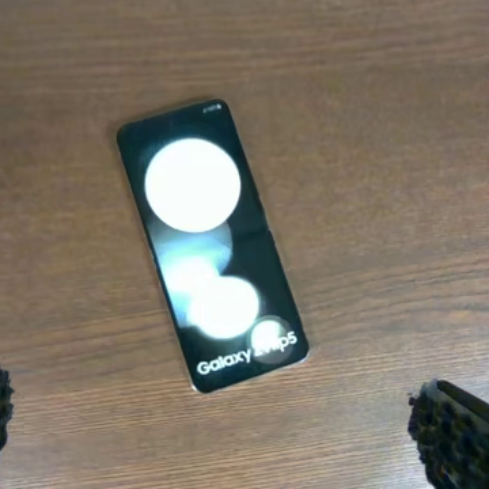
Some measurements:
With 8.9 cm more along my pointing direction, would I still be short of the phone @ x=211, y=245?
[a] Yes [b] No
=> [a] Yes
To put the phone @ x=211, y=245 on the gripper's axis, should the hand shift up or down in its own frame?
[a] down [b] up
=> [a] down
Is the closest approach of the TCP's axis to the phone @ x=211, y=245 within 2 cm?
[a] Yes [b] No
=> [b] No
